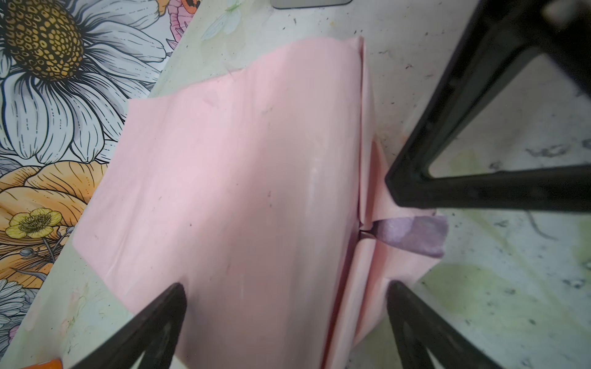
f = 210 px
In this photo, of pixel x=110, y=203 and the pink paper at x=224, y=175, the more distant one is pixel x=110, y=203.
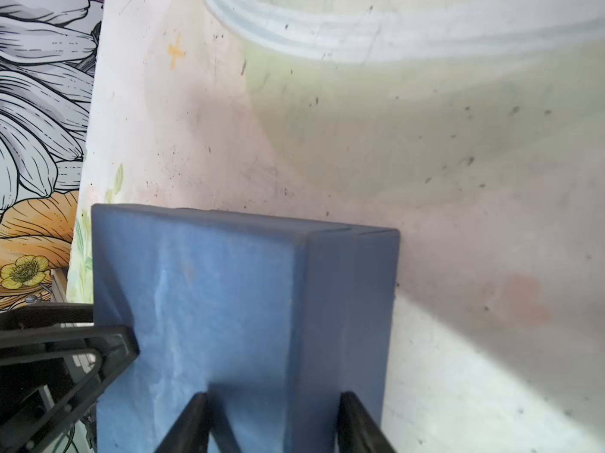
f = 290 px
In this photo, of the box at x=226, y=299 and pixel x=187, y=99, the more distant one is pixel x=187, y=99.
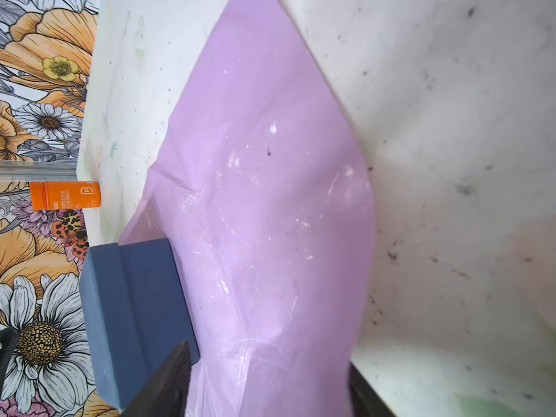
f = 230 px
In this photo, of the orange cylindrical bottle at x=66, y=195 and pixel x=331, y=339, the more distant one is the orange cylindrical bottle at x=66, y=195.
